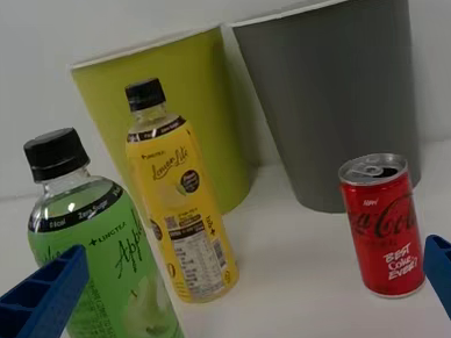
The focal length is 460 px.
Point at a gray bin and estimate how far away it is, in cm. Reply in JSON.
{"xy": [327, 83], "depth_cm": 45.6}
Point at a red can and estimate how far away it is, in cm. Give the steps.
Location: (379, 199)
Edges: (370, 154), (397, 296)
Size in the image = √((397 - 370)² + (296 - 154)²) = 145 px
Real size ≈ 11.4 cm
Depth = focal length · real size / size in the image = 460 · 11.4 / 145 = 36.2 cm
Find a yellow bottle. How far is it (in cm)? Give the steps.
Location: (165, 160)
Edges: (140, 83), (210, 299)
Size in the image = √((210 - 140)² + (299 - 83)²) = 227 px
Real size ≈ 20.7 cm
Depth = focal length · real size / size in the image = 460 · 20.7 / 227 = 41.9 cm
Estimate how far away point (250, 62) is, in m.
0.498
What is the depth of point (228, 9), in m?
0.644
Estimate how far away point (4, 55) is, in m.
0.737
